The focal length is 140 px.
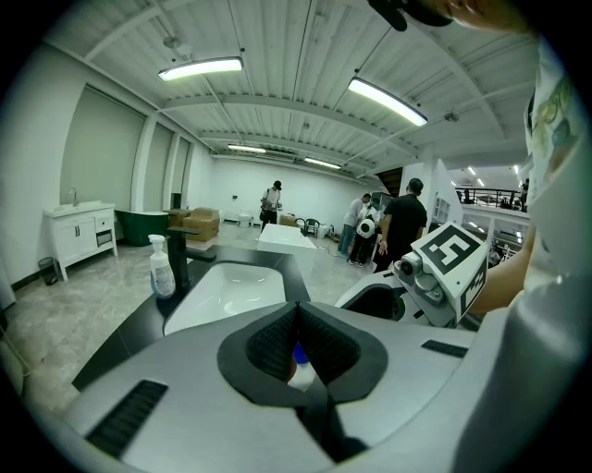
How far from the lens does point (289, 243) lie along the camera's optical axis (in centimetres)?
194.2

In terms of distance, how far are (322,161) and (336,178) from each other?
3.620ft

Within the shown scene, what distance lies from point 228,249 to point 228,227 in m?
4.104

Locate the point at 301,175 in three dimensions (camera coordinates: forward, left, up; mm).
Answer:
(5101, -206, 2299)

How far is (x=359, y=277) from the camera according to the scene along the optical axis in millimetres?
2628

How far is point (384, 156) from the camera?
3.479 m

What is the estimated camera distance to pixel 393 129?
7.029 feet

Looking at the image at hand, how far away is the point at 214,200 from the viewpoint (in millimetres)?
5027

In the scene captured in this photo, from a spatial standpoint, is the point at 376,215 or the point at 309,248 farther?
the point at 376,215

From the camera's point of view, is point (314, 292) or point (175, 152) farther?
point (175, 152)

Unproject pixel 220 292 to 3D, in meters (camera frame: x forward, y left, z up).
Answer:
(0.534, 0.321, -0.243)

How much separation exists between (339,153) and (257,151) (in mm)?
2696

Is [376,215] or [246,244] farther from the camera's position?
[246,244]

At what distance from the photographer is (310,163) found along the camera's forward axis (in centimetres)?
498.8

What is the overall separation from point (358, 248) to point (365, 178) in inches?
140.78

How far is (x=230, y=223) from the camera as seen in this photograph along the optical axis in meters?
5.072

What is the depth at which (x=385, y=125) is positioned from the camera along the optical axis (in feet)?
6.896
